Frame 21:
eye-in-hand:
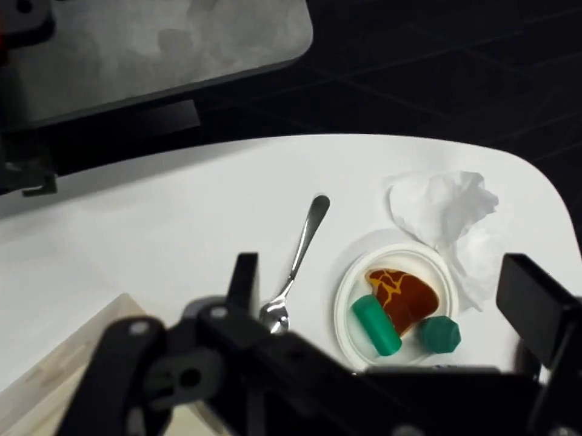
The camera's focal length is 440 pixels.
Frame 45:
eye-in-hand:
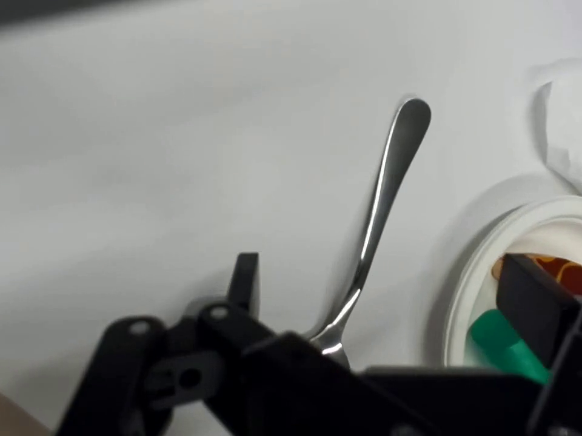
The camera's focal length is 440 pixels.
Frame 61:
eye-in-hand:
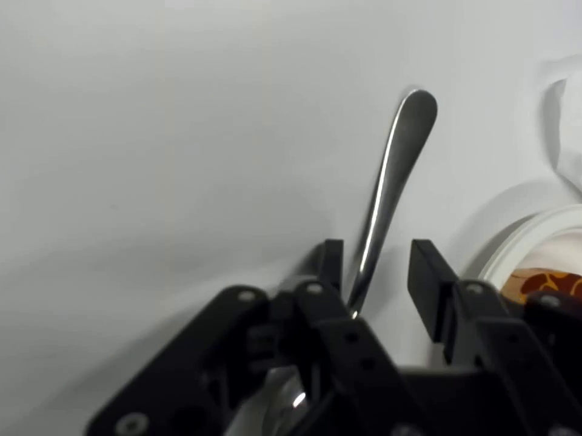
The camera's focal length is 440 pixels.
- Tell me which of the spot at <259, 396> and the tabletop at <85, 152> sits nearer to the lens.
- the spot at <259, 396>
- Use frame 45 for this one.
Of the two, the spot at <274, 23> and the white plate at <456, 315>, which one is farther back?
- the white plate at <456, 315>
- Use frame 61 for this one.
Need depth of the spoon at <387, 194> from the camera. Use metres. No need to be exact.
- 0.18m
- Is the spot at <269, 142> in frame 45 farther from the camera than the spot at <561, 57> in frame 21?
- no
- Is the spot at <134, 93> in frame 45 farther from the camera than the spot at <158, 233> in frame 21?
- no
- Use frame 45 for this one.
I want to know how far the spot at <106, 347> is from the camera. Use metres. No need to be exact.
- 0.10m
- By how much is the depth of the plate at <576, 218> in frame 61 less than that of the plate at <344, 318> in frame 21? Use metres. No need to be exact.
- 0.26m
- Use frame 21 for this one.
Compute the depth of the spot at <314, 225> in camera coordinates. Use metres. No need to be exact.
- 0.47m
